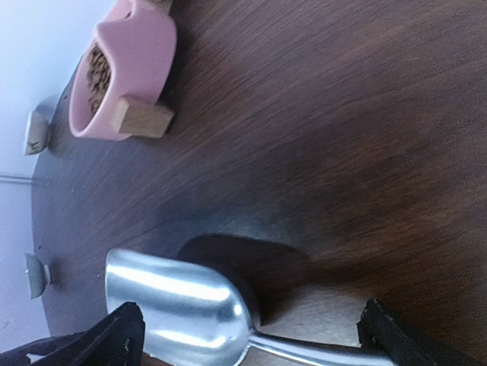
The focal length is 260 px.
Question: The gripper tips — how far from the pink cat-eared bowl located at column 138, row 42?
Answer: around 0.170 m

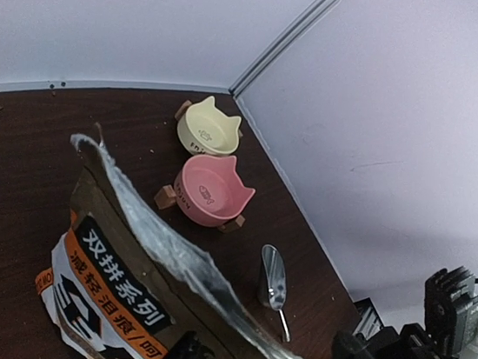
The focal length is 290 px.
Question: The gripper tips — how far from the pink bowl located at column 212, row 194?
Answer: around 0.442 m

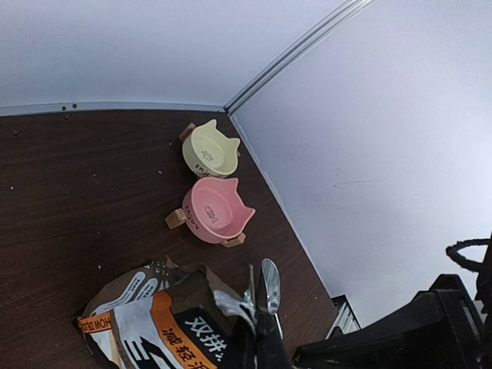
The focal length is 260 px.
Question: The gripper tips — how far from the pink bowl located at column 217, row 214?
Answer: around 0.426 m

